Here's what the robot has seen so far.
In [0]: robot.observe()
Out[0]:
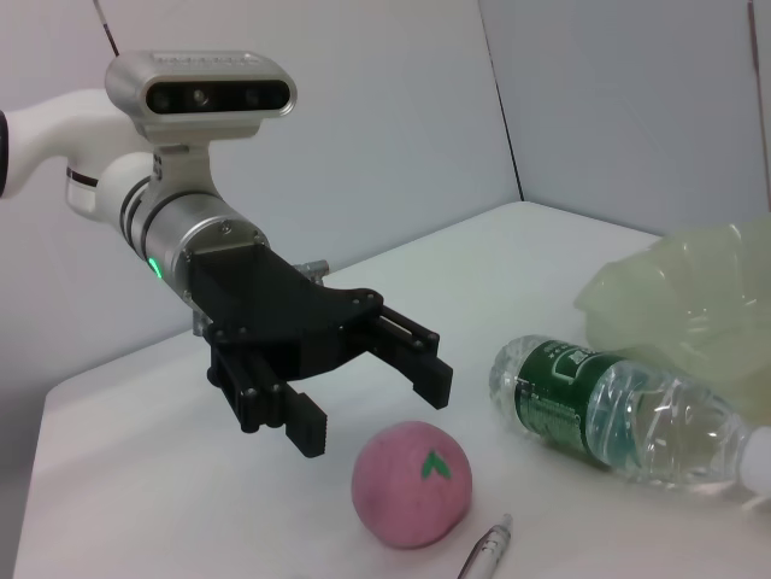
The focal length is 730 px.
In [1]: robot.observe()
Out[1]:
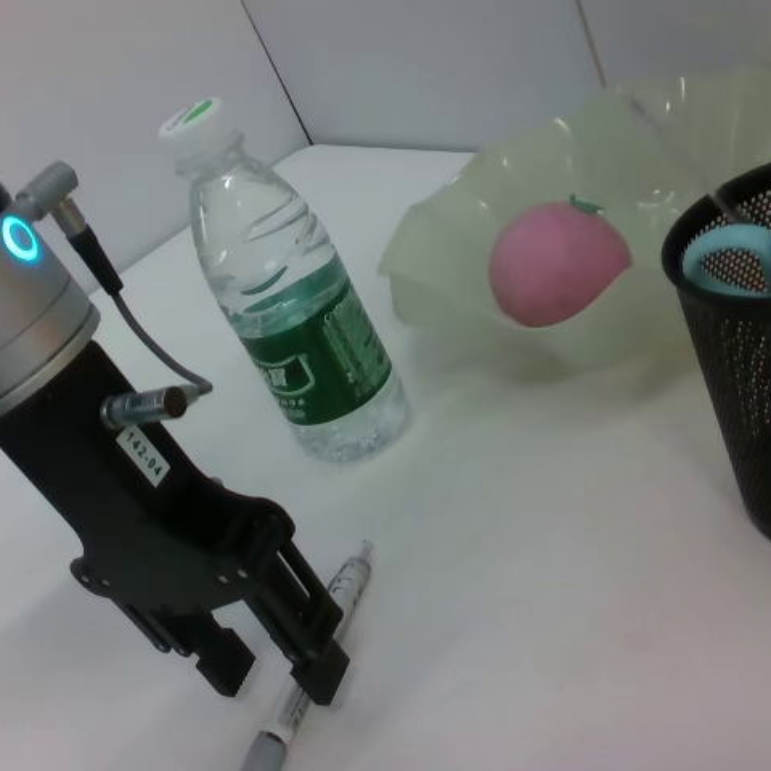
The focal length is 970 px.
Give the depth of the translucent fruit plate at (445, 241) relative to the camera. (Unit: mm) Around 534 millimeters.
